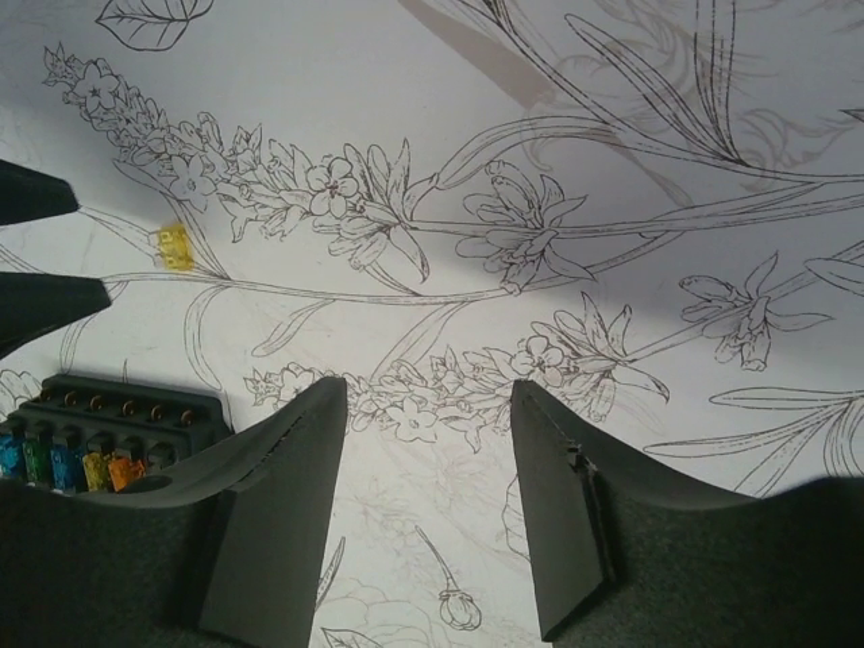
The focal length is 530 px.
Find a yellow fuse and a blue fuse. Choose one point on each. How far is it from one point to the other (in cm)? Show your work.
Yellow fuse: pixel (176, 249), depth: about 22.2 cm
Blue fuse: pixel (68, 448), depth: about 22.4 cm
Difference across the image: about 9.7 cm
Depth difference = 22.4 - 22.2 = 0.2 cm
Straight-line distance = sqrt(difference across the image^2 + depth difference^2) = sqrt(9.7^2 + 0.2^2) = 9.7 cm
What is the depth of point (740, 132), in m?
0.16
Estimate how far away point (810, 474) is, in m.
0.18
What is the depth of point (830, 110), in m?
0.15
